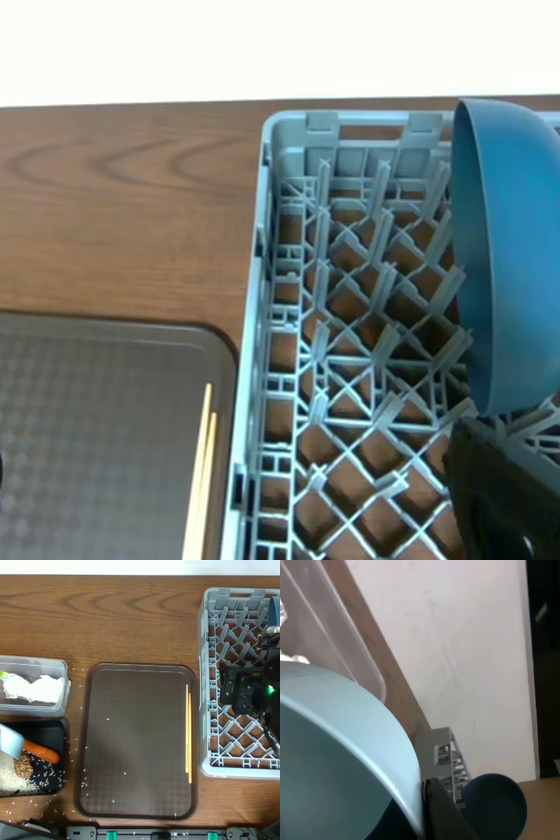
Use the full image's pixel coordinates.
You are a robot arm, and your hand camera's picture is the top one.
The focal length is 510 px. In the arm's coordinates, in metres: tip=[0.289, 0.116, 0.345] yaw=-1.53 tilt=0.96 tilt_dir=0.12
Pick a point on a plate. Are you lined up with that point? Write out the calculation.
Plate: at (520, 234)
Spot straight below the gripper: (280, 544)
Offset right in the picture ≈ 0.124 m
Offset up in the picture ≈ 0.119 m
Picture right, in the arm's axes = (cos(yaw), sin(yaw)) = (cos(-1.53), sin(-1.53)) = (0.041, -0.999)
Picture up, in the arm's axes = (-sin(yaw), cos(yaw)) = (0.999, 0.041)
Move = offset right · picture right + offset up · picture up = 0.124 · (0.041, -0.999) + 0.119 · (0.999, 0.041) = (0.124, -0.119) m
New position = tip + move = (0.289, 0.116) + (0.124, -0.119) = (0.413, -0.003) m
Length of the move = √(0.124² + (-0.119)²) = 0.172 m
Lined up (within 0.02 m)? 0.172 ≥ 0.02, so no
